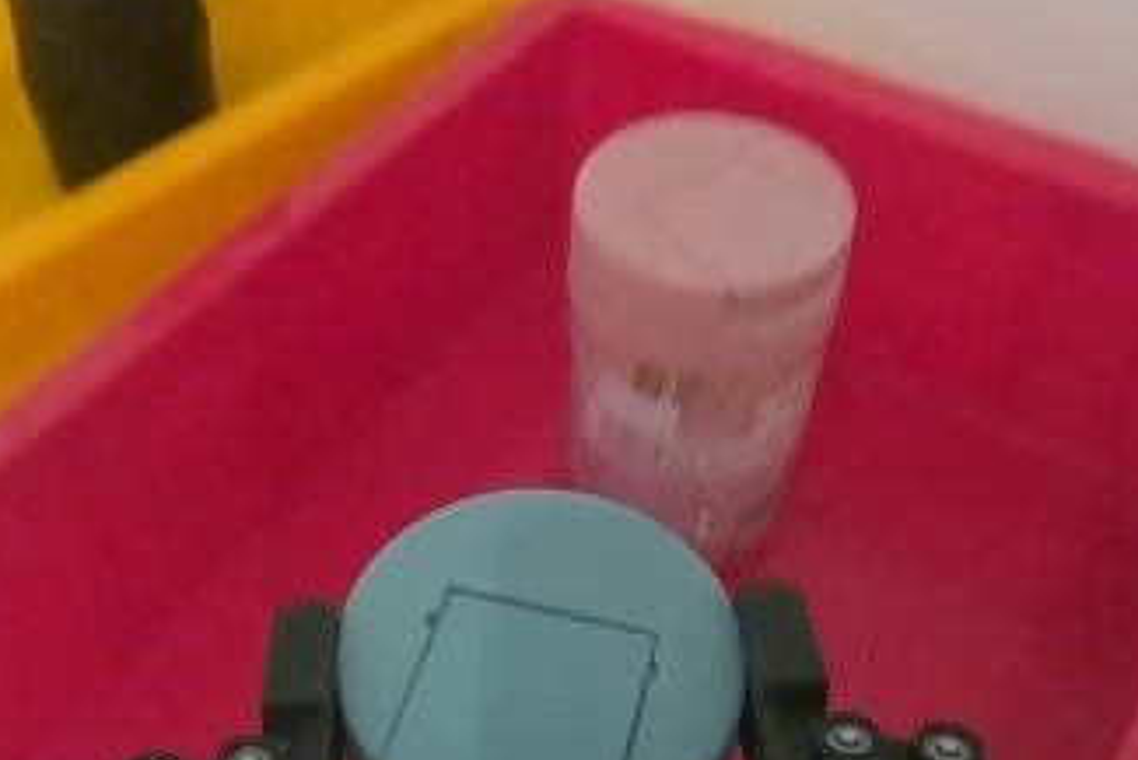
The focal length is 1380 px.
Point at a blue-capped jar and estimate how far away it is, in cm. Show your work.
Position in the image: (530, 688)
Edge pixels: (337, 689), (744, 689)
Size in pixels = 744 − 337 = 407 px
True size ≈ 4.9 cm
Distance from the camera = focal length × true size / size in pixels = 1380 × 4.9 / 407 = 16.6 cm
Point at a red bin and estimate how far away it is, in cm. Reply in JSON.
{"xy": [1048, 569], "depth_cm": 27.9}
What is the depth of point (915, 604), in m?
0.274
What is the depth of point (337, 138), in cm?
29.3
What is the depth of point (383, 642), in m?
0.172
